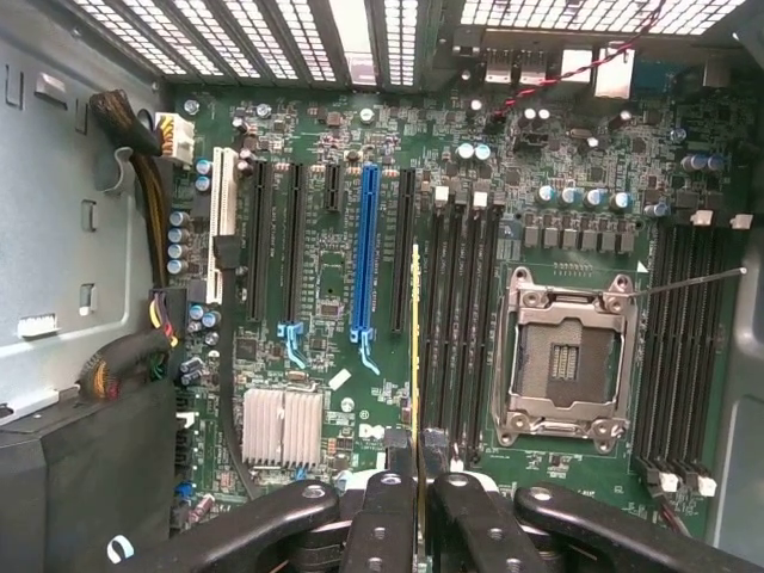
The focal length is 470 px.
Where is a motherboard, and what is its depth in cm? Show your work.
Location: (547, 209)
Edges: (173, 277), (732, 301)
Size in the image = sqrt((732 - 173)^2 + (301 - 277)^2) = 560 px
Physical size ≈ 32.0 cm
Depth = focal length * physical size / size in the image = 470 * 32.0 / 560 = 26.9 cm
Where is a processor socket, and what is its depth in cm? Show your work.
Location: (568, 375)
Edges: (558, 436), (569, 289)
Size in the image = sqrt((569 - 558)^2 + (436 - 289)^2) = 147 px
Physical size ≈ 8.4 cm
Depth = focal length * physical size / size in the image = 470 * 8.4 / 147 = 26.9 cm
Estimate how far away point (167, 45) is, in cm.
21.9
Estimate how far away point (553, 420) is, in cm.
26.6
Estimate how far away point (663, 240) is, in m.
0.257
